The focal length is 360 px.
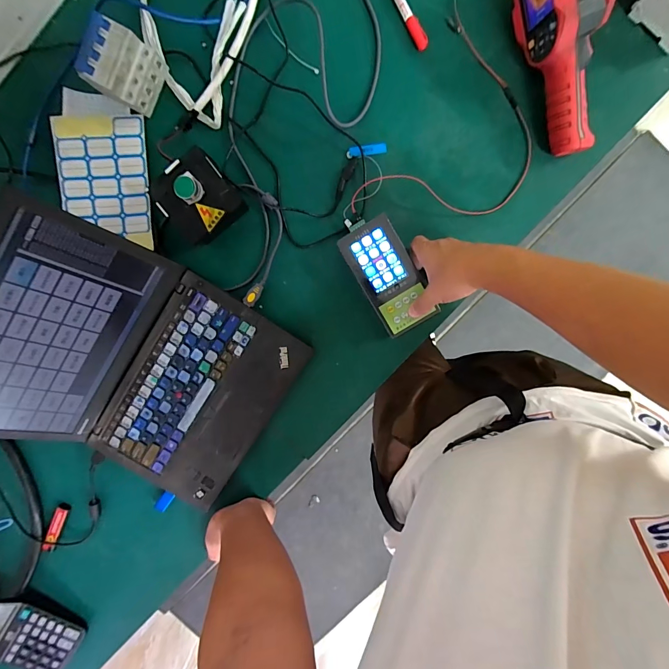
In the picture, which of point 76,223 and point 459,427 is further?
point 459,427

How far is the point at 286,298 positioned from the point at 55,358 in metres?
0.30

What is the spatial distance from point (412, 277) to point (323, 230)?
0.464 ft

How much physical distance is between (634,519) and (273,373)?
0.40 m

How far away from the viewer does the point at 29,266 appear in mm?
392

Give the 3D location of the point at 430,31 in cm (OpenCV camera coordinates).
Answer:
(12.7, -40.0, 47.7)

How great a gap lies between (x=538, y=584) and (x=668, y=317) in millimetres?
194

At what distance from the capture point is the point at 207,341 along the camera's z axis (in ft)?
1.67

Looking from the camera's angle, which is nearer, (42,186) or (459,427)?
(459,427)

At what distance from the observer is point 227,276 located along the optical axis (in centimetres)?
51.1

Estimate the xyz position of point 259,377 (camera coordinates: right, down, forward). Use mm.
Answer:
(-106, 61, 515)

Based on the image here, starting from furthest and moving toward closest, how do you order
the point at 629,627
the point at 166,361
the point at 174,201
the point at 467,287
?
the point at 166,361 > the point at 174,201 > the point at 467,287 > the point at 629,627

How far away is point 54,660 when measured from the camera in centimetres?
58.3

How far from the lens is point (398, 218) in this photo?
50.0 cm

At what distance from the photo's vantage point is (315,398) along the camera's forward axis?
53.4 cm

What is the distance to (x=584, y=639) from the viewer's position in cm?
17.1

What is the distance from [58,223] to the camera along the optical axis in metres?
0.39

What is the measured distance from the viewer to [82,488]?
1.843 ft

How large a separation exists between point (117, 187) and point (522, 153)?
55.9cm

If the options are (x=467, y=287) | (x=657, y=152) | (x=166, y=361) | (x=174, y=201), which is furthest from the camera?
(x=657, y=152)

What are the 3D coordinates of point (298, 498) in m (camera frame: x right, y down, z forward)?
(-0.143, 0.653, 1.436)

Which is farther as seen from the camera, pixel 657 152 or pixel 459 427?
pixel 657 152

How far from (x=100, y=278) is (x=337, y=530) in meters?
1.32
